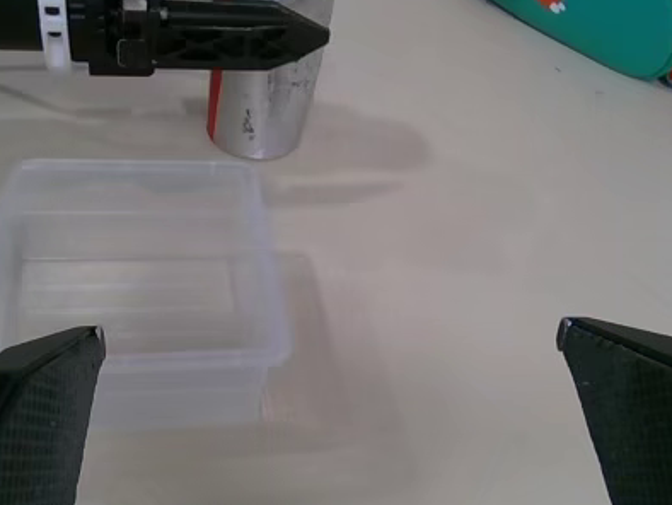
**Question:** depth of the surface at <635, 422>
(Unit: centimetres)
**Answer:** 8.6 cm

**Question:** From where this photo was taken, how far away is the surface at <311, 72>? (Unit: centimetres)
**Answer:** 33.9 cm

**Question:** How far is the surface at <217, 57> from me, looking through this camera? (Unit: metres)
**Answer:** 0.273 m

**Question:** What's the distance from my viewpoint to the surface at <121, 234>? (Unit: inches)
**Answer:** 11.6 in

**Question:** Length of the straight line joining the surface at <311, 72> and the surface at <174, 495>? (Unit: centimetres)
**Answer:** 21.3 cm

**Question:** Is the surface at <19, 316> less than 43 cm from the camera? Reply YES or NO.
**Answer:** YES

